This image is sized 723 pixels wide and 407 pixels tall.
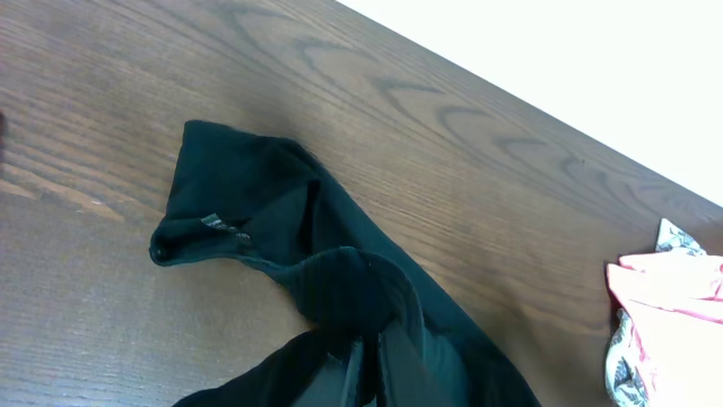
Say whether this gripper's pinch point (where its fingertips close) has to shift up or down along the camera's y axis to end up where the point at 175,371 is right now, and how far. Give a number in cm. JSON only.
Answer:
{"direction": "down", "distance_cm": 9.5}

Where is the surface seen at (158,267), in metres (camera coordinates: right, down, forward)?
(-0.168, 0.051, 0.297)

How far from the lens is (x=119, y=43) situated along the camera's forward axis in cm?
33.8

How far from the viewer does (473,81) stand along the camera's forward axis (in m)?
0.547

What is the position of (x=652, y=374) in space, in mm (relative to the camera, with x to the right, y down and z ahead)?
(384, 227, 485)

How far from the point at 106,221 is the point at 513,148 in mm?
502

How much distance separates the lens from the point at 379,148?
1.418ft

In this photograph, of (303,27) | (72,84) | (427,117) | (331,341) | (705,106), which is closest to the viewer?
(331,341)

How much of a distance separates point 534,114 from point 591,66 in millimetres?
103

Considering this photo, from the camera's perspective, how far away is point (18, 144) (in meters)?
0.281

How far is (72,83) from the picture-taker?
31.1 cm

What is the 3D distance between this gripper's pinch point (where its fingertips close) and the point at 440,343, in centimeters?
32.4

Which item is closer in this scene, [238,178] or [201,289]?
[201,289]

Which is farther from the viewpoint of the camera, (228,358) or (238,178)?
(238,178)

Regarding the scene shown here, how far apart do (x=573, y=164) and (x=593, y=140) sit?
0.307 ft

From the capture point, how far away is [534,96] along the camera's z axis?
0.580m

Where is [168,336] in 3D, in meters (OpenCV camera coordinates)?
(-0.154, 0.104, 0.286)

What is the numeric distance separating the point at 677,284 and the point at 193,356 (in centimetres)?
70.2

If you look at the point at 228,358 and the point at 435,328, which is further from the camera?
the point at 435,328

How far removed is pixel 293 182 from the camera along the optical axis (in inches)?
14.23

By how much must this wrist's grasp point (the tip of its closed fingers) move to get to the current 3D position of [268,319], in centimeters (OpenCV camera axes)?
(-8.4, 6.8, 22.7)

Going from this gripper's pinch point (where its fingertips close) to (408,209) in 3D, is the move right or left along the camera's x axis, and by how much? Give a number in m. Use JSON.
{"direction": "right", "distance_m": 0.051}

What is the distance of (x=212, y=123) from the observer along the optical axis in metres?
0.351

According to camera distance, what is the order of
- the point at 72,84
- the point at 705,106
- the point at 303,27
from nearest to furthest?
the point at 72,84, the point at 303,27, the point at 705,106

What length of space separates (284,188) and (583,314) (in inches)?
17.19

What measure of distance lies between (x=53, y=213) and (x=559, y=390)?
1.795 ft

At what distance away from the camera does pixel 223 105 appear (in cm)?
36.4
